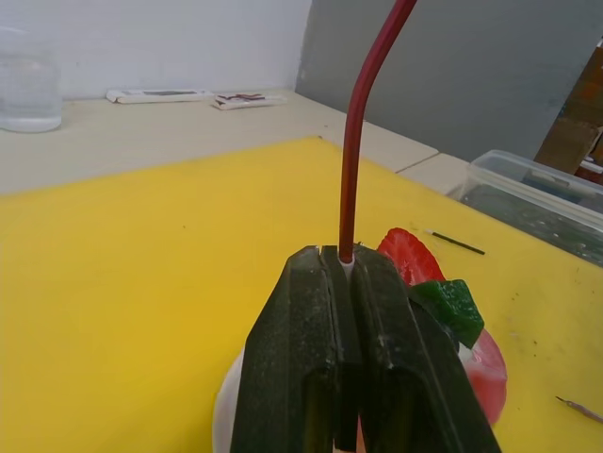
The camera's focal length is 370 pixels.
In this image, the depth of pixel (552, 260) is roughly 36.9 centimeters.
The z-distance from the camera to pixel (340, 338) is 6.0 centimeters.
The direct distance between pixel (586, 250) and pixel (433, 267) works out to 39.4 centimeters.
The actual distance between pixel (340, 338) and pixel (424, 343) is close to 1.4 centimeters.
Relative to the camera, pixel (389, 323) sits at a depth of 6.2 centimeters.
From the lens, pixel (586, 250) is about 40.7 centimeters away.
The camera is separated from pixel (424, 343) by 6.0 centimeters.
